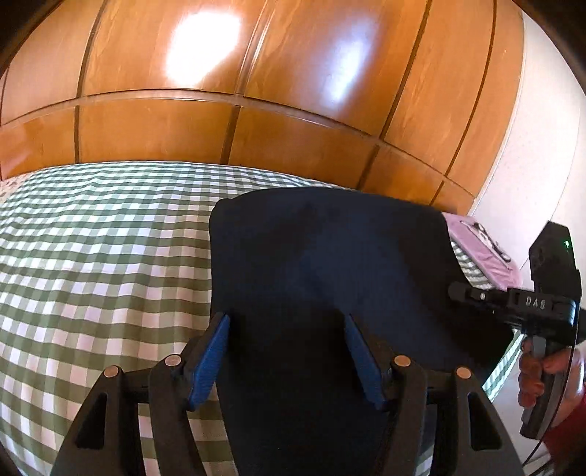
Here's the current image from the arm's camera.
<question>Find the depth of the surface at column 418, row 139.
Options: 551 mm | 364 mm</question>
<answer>551 mm</answer>
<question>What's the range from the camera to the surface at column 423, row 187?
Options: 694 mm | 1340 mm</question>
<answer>694 mm</answer>
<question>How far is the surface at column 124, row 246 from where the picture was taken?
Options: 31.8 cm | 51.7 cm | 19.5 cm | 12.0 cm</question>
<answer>19.5 cm</answer>
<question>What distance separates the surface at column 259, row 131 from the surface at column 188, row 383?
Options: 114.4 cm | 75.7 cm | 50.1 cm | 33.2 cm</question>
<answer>50.1 cm</answer>
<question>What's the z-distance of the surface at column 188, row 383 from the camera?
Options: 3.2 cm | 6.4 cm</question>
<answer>6.4 cm</answer>
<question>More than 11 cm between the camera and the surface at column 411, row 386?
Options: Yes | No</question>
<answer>No</answer>
